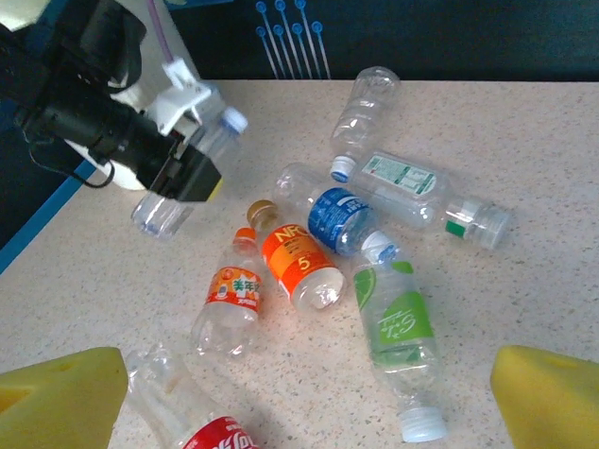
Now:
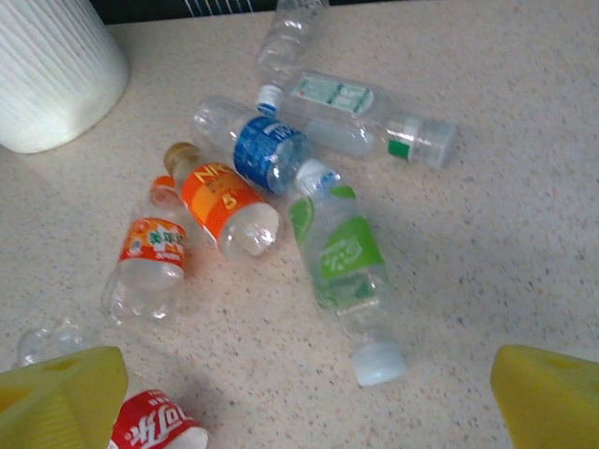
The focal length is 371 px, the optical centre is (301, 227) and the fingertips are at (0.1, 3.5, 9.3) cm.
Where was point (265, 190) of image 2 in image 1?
[333, 252]
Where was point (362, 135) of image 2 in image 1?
[422, 213]
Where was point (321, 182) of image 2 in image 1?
[383, 254]
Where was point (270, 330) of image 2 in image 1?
[327, 377]
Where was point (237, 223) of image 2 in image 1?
[309, 283]
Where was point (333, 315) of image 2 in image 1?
[384, 373]
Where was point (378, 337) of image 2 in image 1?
[423, 401]
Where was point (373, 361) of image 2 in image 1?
[418, 422]
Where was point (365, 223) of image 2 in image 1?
[419, 298]
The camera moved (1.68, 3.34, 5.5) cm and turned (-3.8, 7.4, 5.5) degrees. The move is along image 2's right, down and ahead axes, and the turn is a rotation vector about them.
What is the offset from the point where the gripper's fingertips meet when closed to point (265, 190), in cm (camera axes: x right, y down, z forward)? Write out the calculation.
In image 1: (333, 252)
Lens distortion: small
Corrected for the turn = (333, 252) rotated by (3.8, -7.4, -5.5) degrees = (286, 226)
Parallax in y = 226 − 190 = 36 px
Pixels from centre = 226 − 227 = -1 px
Depth = (focal length × move down − pixels from centre × move ahead) ÷ parallax = (371 × 3.34 − (-1) × 5.5) ÷ 36 = (1239.14 − (-5.5)) ÷ 36 = 1244.64 ÷ 36 = 34.6 cm
Right of the camera = (x − centre x) × depth ÷ focal length = (265 − 301) × 34.6 ÷ 371 = -3.4 cm
Down from the camera = (y − centre y) × depth ÷ focal length = (190 − 227) × 34.6 ÷ 371 = -3.5 cm
Offset = (right, down, depth) − fingertips = (-3.4, -3.5, 34.6) − (0.1, 3.5, 9.3) = (-3.5, -7.0, 25.3) cm
Between the fingers? no
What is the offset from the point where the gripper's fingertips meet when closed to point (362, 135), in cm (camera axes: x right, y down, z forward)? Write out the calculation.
In image 1: (422, 213)
Lens distortion: small
Corrected for the turn = (422, 213) rotated by (3.8, -7.4, -5.5) degrees = (368, 180)
Parallax in y = 180 − 135 = 45 px
Pixels from centre = 180 − 227 = -47 px
Depth = (focal length × move down − pixels from centre × move ahead) ÷ parallax = (371 × 3.34 − (-47) × 5.5) ÷ 45 = (1239.14 − (-258.5)) ÷ 45 = 1497.64 ÷ 45 = 33.3 cm
Right of the camera = (x − centre x) × depth ÷ focal length = (362 − 301) × 33.3 ÷ 371 = 5.5 cm
Down from the camera = (y − centre y) × depth ÷ focal length = (135 − 227) × 33.3 ÷ 371 = -8.3 cm
Offset = (right, down, depth) − fingertips = (5.5, -8.3, 33.3) − (0.1, 3.5, 9.3) = (5.4, -11.8, 24.0) cm
Between the fingers? no
